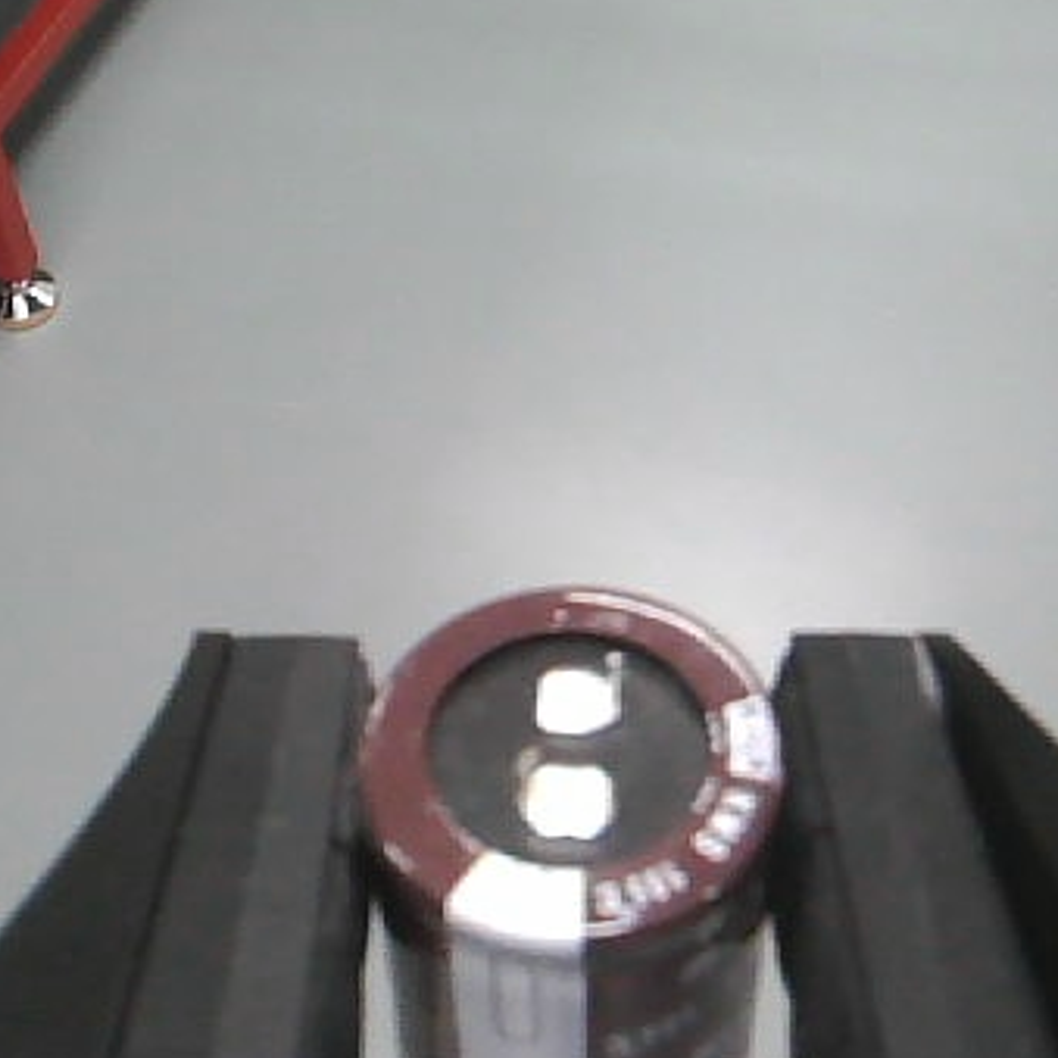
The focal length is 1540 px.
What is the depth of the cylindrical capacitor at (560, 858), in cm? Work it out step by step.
Physical size ≈ 2.7 cm
Opposite edges: (379, 858), (756, 858)
Size in pixels = 756 - 379 = 377 px
Distance from the camera = focal length · physical size / size in pixels = 1540 · 2.7 / 377 = 11.0 cm
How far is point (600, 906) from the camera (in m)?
0.11
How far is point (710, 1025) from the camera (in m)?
0.11
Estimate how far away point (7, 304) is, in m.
1.56
